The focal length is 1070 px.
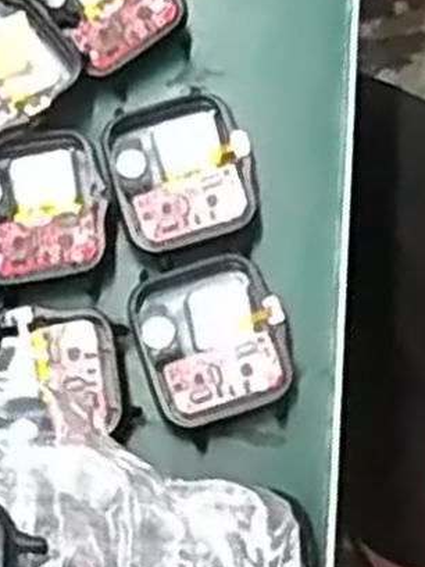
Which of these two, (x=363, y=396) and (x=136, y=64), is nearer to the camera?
(x=136, y=64)

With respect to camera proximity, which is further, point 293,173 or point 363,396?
point 363,396

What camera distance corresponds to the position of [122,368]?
28.7 centimetres

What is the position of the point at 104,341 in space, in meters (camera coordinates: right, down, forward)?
(-0.029, 0.016, 0.287)

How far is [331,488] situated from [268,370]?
3.5 centimetres

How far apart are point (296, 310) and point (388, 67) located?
2.906ft

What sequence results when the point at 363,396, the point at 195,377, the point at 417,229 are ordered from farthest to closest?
the point at 363,396, the point at 417,229, the point at 195,377

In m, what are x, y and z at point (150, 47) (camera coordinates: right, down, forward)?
(-0.018, -0.068, 0.314)

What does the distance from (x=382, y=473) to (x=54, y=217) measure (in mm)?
458

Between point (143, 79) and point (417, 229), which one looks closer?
point (143, 79)

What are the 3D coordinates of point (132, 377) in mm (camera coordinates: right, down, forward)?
(-22, 26, 289)

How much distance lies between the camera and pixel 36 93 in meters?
0.295

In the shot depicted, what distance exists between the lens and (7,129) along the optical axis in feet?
0.963

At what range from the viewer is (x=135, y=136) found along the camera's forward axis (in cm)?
30.3

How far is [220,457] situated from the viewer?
284 mm

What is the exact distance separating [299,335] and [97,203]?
67 millimetres

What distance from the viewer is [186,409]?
11.01 inches

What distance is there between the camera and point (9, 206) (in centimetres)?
29.8

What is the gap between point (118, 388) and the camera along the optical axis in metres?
0.284

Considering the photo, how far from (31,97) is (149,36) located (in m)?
0.040

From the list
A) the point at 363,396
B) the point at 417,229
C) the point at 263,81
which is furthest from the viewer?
the point at 363,396

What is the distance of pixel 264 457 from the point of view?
28.5 centimetres

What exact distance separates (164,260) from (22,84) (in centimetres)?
6.3
